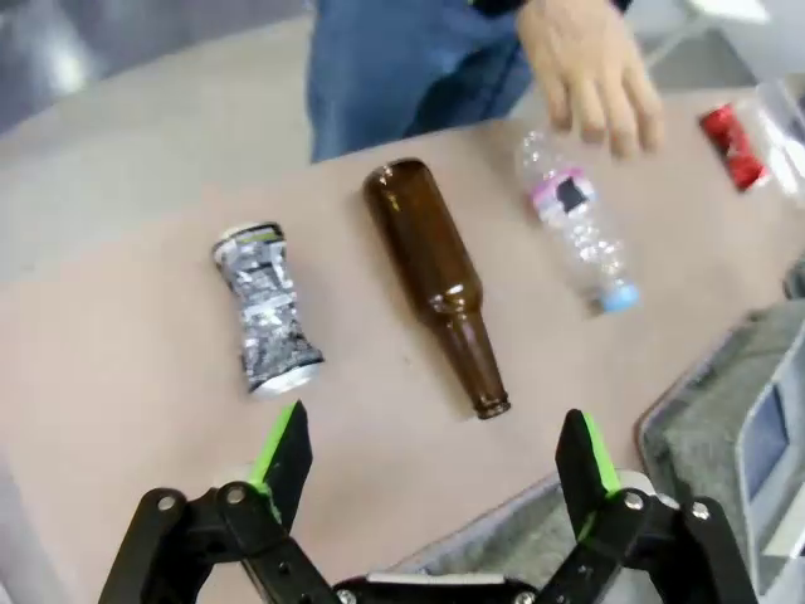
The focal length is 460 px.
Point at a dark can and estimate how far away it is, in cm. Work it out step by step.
Pixel: (267, 308)
Edges: (244, 226), (290, 388)
Size in pixels = √((290 − 244)² + (388 − 226)²) = 168 px
Actual size ≈ 11.0 cm
Distance from the camera = focal length × actual size / size in pixels = 460 × 11.0 / 168 = 30.1 cm
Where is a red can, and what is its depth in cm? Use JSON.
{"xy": [732, 144], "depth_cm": 48.4}
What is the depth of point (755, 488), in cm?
39.4
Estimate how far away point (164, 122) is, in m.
1.16
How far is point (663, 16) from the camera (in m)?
1.89
